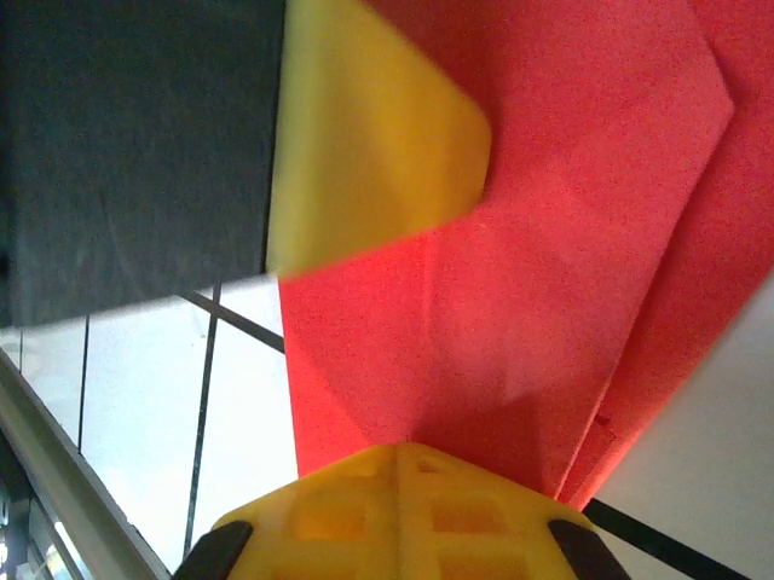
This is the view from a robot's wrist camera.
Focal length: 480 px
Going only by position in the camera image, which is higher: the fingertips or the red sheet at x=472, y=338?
In the camera image, the red sheet at x=472, y=338 appears higher than the fingertips.

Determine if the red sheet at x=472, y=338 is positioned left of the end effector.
no

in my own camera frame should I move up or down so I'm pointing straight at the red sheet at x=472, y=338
Up, toward the red sheet at x=472, y=338.

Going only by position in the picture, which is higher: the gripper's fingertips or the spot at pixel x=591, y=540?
The gripper's fingertips are higher in the picture.

